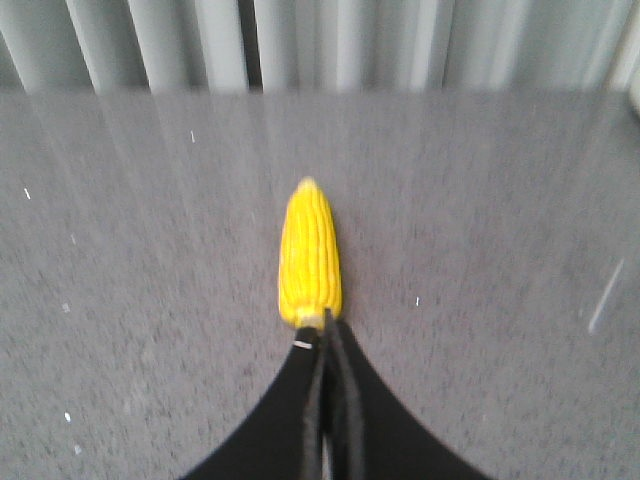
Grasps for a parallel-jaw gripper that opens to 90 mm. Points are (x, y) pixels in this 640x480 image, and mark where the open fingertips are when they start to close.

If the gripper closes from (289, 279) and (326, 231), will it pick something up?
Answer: No

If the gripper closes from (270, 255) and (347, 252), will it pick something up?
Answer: Yes

